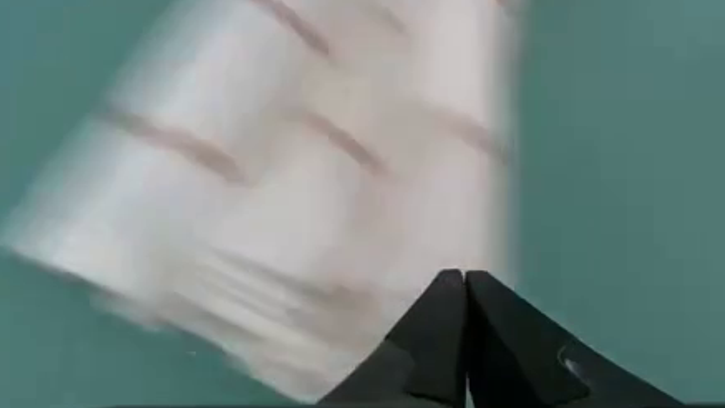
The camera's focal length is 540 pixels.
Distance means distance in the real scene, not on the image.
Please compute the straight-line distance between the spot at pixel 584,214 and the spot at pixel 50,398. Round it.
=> 18 centimeters.
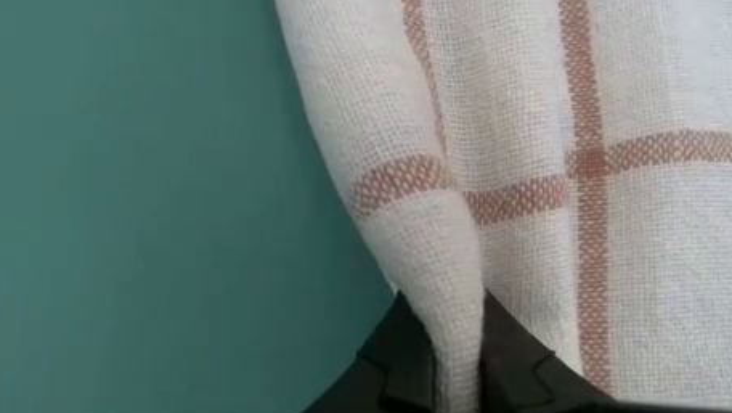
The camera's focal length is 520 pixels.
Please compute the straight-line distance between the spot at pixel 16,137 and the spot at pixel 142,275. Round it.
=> 5 centimeters.
